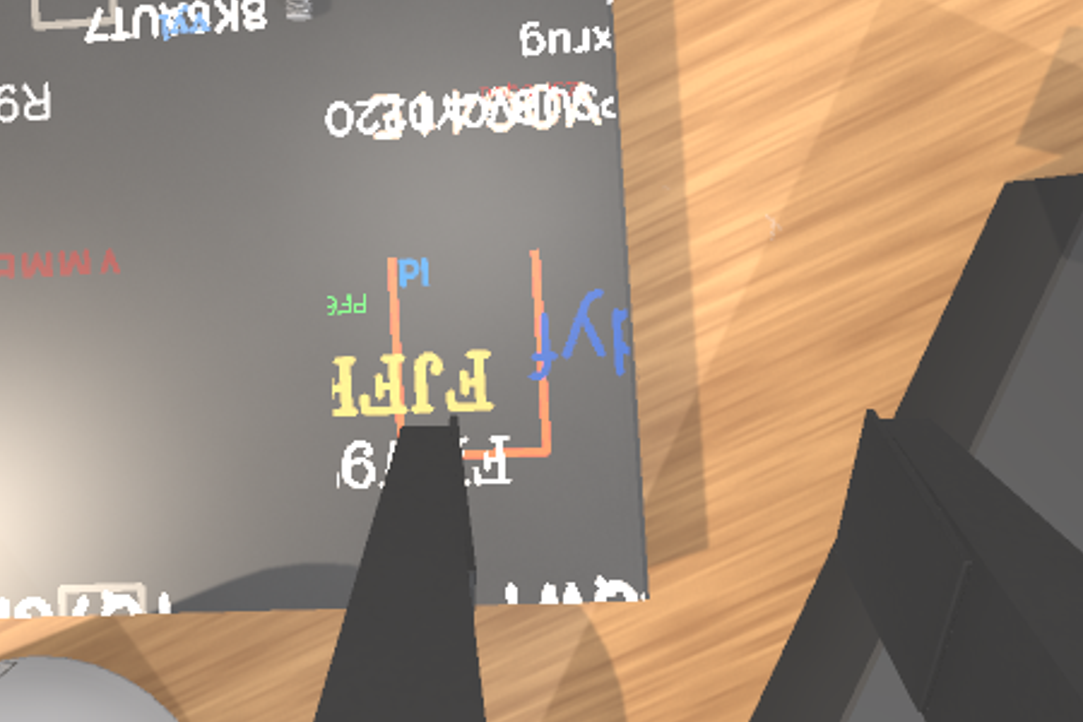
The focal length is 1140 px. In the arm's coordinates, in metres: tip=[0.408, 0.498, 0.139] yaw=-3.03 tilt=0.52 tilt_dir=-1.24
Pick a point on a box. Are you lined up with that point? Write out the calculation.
Box: pixel (1045, 419)
Going straight down, the gripper lands at: (582, 362)
Offset right in the image ≈ 0.073 m
Offset up in the image ≈ -0.007 m
Image right, in the arm's axes = (cos(yaw), sin(yaw)) = (cos(-3.03), sin(-3.03)) = (-0.994, -0.111)
Image up, in the arm's axes = (-sin(yaw), cos(yaw)) = (0.111, -0.994)
Move = offset right * image right + offset up * image up = 0.073 * (-0.994, -0.111) + (-0.007) * (0.111, -0.994) = (-0.073, -0.001) m
Target = tip + move = (0.408, 0.498) + (-0.073, -0.001) = (0.335, 0.497) m
Distance to move = sqrt((-0.073)^2 + (-0.001)^2) = 0.073 m
Lined up (within 0.02 m)? 0.073 >= 0.02, so no
